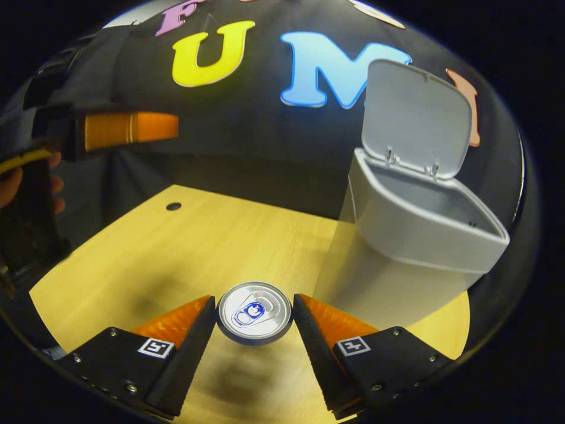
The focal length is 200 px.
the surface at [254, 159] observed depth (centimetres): 51.5
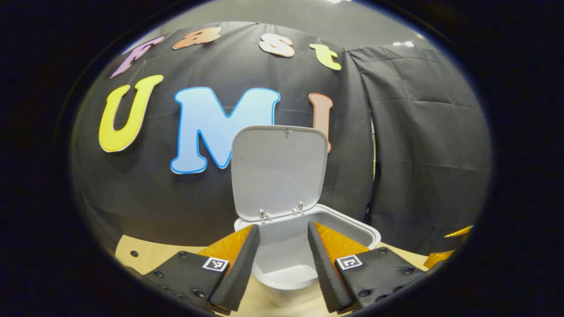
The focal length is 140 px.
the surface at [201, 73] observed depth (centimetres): 34.9
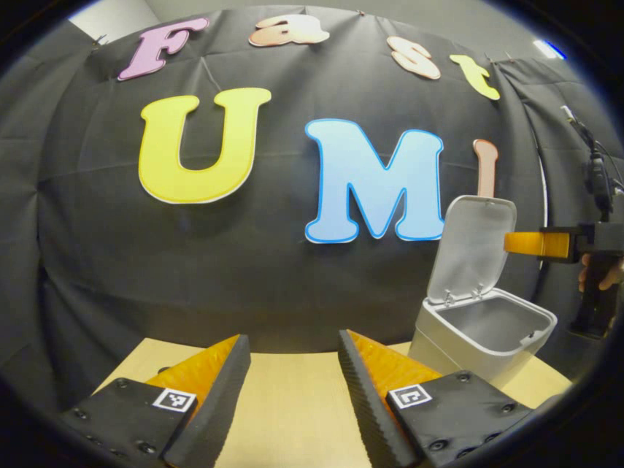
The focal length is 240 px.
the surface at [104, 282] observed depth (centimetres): 46.1
